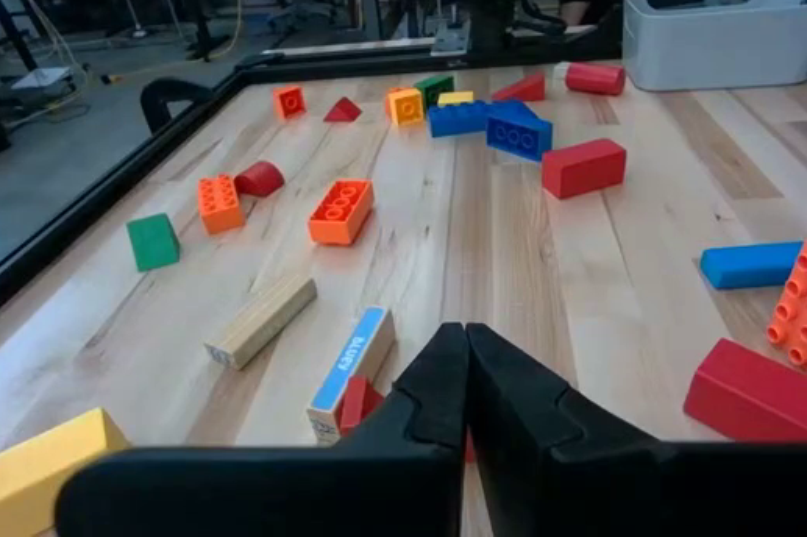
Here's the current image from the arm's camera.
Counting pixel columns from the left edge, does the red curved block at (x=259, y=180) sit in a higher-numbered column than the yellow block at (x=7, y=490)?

yes

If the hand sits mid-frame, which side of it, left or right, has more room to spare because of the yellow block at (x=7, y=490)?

right

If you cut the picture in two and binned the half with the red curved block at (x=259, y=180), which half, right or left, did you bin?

left

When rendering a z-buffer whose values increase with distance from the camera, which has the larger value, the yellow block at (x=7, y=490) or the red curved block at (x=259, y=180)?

the red curved block

